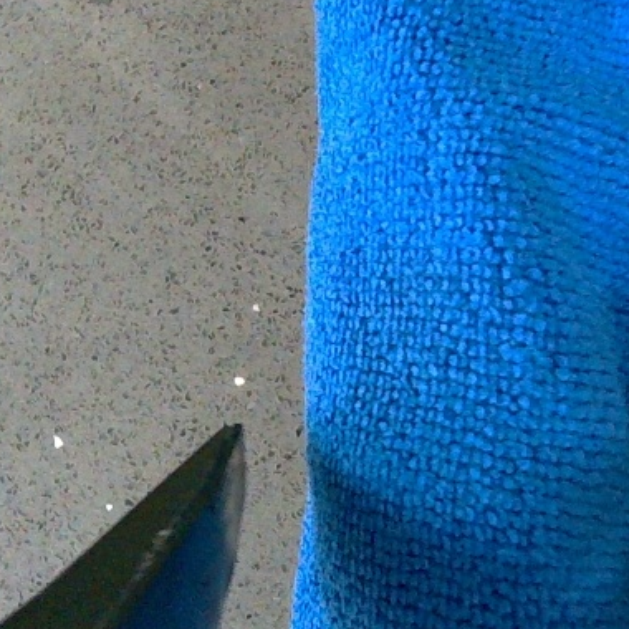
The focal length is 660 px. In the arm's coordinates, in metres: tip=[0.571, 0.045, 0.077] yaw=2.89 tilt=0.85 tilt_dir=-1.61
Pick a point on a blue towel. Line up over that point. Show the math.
Blue towel: pixel (593, 220)
Spot straight below the gripper: (434, 453)
Error right in the image ≈ 0.024 m
Error up in the image ≈ 0.029 m
Image right, in the arm's axes = (cos(yaw), sin(yaw)) = (cos(2.89), sin(2.89)) = (-0.969, 0.249)
Image up, in the arm's axes = (-sin(yaw), cos(yaw)) = (-0.249, -0.969)
Move = error right × image right + error up × image up = 0.024 × (-0.969, 0.249) + 0.029 × (-0.249, -0.969) = (-0.030, -0.022) m
Target = tip + move = (0.571, 0.045) + (-0.030, -0.022) = (0.541, 0.023) m
Distance to move = √((-0.030)² + (-0.022)²) = 0.037 m
Lined up before moving (within 0.02 m)? 0.037 ≥ 0.02, so no
